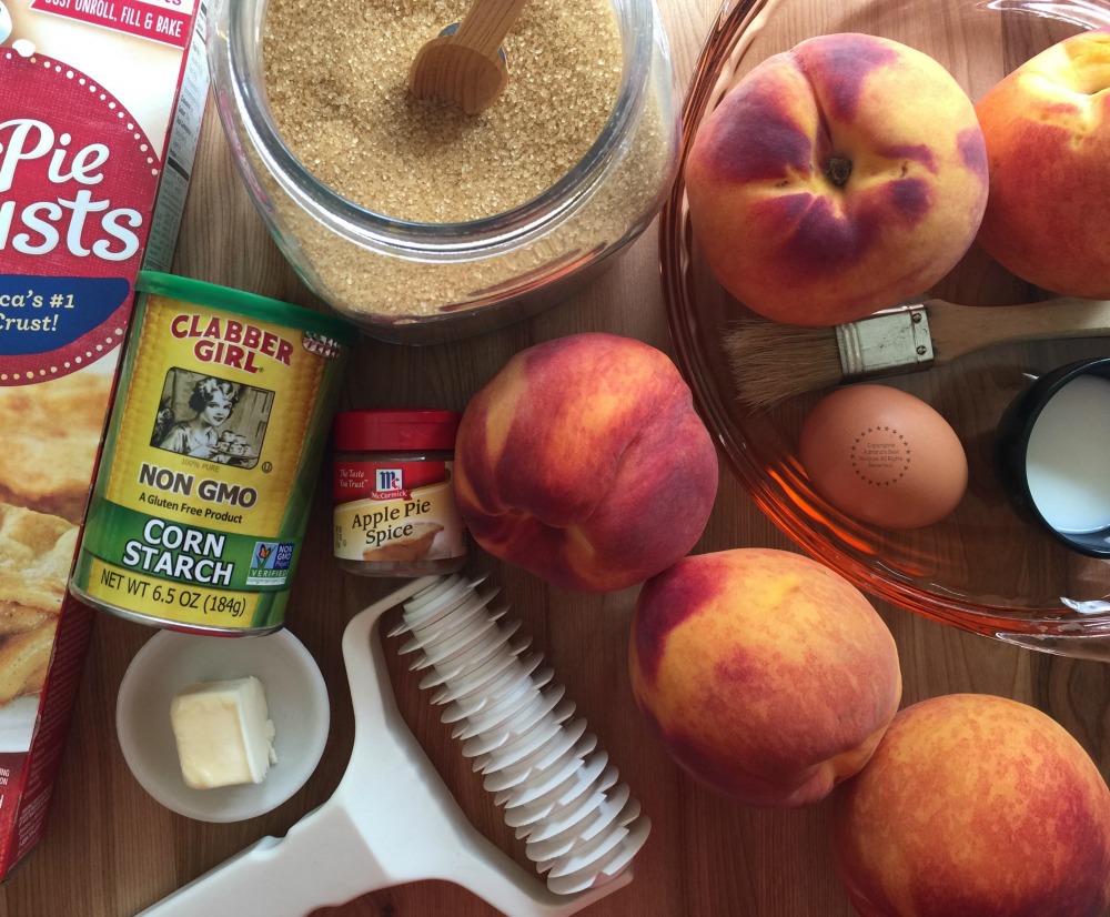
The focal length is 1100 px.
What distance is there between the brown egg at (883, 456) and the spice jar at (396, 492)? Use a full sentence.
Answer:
The segment joining the brown egg at (883, 456) and the spice jar at (396, 492) has a length of 155 millimeters.
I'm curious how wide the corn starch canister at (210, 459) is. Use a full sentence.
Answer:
The corn starch canister at (210, 459) measures 63 millimeters across.
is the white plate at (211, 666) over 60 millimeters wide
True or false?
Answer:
true
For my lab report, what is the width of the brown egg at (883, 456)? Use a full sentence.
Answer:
To grasp the brown egg at (883, 456), the gripper must open about 44 millimeters.
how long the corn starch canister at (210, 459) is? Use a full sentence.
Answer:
The estimated length of the corn starch canister at (210, 459) is 102 millimeters.
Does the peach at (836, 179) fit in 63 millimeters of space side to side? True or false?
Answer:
false
